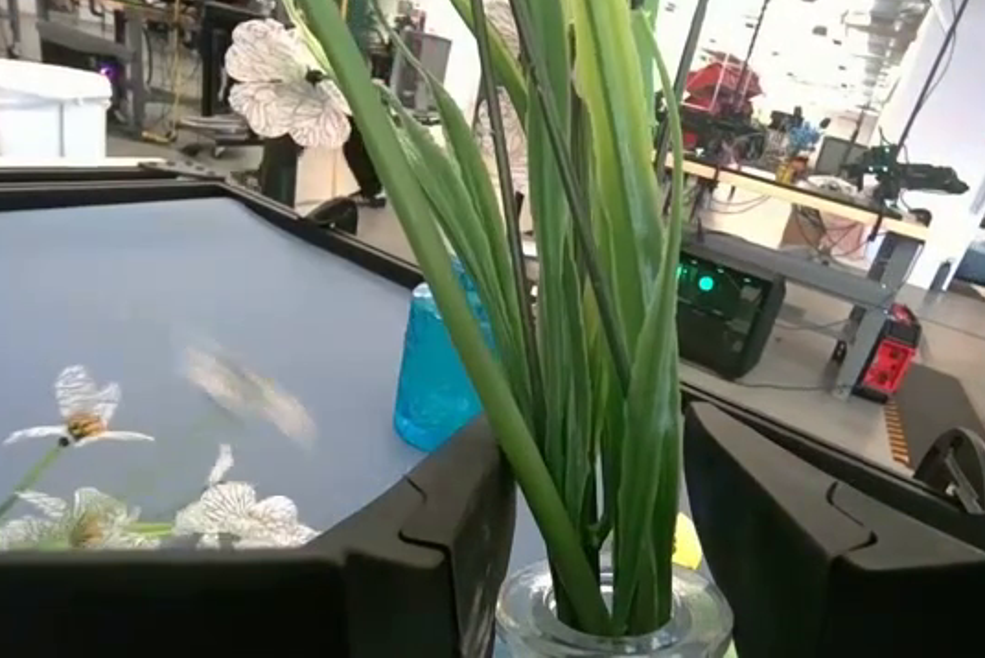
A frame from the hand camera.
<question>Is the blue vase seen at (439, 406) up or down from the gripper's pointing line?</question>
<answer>down</answer>
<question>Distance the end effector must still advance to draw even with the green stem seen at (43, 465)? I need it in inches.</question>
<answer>~5.2 inches</answer>
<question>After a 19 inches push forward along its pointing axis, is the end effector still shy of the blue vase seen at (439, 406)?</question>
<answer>no</answer>
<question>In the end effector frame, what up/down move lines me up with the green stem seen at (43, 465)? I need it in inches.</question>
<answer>down 3.8 inches</answer>
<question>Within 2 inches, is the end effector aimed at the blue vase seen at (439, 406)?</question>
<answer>no</answer>
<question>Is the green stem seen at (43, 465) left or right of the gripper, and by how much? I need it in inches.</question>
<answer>left 9.4 inches</answer>
